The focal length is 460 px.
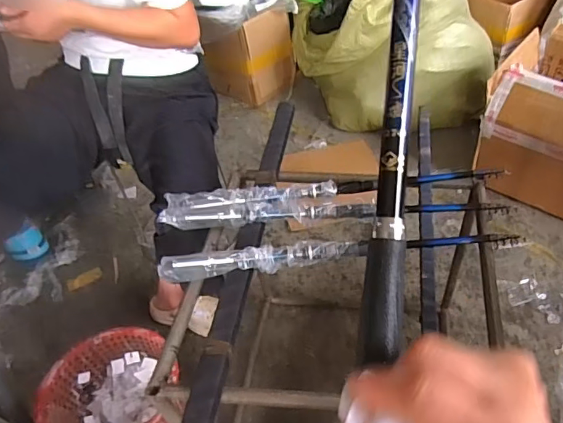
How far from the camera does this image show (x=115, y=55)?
1.12 metres

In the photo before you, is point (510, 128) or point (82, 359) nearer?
point (82, 359)

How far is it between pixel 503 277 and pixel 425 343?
4.194ft

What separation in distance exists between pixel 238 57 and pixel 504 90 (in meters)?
1.04

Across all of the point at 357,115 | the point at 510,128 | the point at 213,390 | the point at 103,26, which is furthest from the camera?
the point at 357,115

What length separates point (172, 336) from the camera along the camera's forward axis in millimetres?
748

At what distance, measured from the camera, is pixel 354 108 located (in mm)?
1840

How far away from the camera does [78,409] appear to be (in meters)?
1.04

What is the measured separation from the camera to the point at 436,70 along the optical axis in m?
1.69

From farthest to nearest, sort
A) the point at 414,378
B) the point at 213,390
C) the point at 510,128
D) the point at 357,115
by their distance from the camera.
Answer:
the point at 357,115 > the point at 510,128 > the point at 213,390 > the point at 414,378

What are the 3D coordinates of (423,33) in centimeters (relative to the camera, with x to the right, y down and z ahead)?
(51.8, -62.2, 168.9)

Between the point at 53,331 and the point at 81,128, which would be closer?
the point at 81,128

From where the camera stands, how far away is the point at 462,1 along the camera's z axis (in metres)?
1.70

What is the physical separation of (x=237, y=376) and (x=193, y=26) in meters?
0.83

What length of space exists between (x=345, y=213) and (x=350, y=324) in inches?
20.94

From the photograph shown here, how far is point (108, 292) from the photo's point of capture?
1459 mm

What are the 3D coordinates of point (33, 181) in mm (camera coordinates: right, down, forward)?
(-542, -55, 1145)

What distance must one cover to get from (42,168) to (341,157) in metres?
1.00

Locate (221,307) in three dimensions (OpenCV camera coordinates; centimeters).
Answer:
(-9.3, 16.1, 76.0)

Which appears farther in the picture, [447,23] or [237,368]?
[447,23]

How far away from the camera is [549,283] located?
127.6 centimetres

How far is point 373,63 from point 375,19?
5.78 inches

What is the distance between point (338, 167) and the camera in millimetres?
1751
